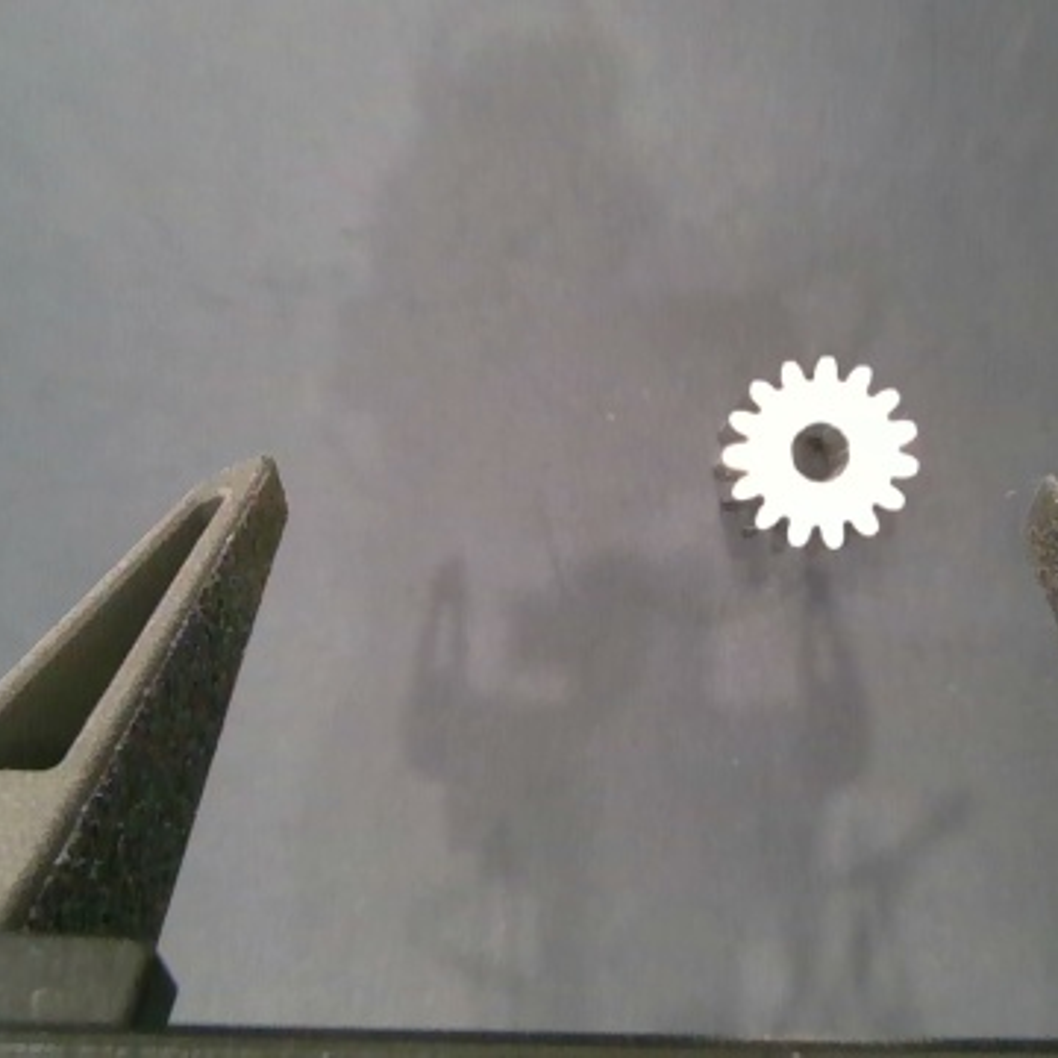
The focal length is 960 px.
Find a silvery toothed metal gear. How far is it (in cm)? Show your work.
Position in the image: (815, 459)
Edge pixels: (729, 417), (894, 481)
Size in the image = sqrt((894 - 729)^2 + (481 - 417)^2) = 177 px
Real size ≈ 4.6 cm
Distance = focal length * real size / size in the image = 960 * 4.6 / 177 = 24.9 cm
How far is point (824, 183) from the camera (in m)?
0.282
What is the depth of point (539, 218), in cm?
28.6
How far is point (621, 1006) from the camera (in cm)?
28.2
